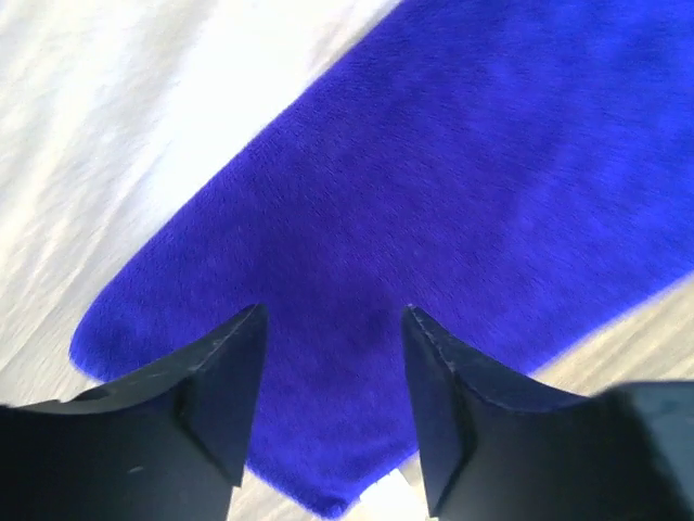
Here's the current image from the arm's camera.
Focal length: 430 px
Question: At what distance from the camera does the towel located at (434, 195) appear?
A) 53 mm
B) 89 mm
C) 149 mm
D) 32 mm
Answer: C) 149 mm

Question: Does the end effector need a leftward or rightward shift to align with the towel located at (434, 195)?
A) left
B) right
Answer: B) right

